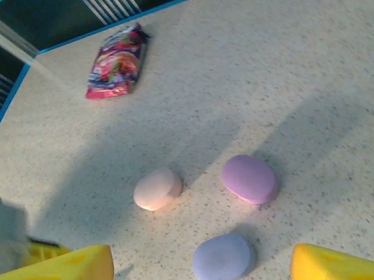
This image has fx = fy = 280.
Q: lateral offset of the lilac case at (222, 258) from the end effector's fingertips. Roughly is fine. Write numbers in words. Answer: Right: twenty millimetres.
